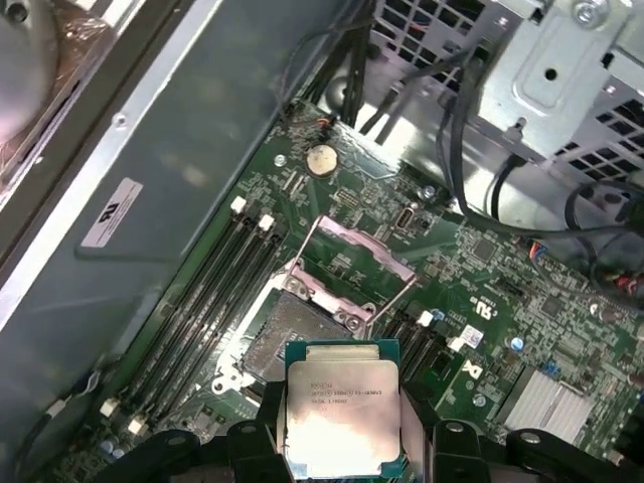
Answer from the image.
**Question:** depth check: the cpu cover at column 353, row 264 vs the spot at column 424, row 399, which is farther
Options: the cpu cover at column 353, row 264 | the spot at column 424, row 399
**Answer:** the cpu cover at column 353, row 264

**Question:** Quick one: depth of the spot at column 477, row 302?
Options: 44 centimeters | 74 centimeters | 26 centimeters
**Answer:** 26 centimeters

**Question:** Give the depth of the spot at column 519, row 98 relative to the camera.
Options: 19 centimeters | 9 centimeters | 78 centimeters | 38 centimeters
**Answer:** 19 centimeters

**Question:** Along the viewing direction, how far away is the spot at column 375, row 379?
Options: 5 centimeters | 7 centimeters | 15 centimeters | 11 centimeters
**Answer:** 15 centimeters

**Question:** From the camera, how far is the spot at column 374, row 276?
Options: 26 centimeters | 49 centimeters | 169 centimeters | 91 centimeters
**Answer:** 26 centimeters

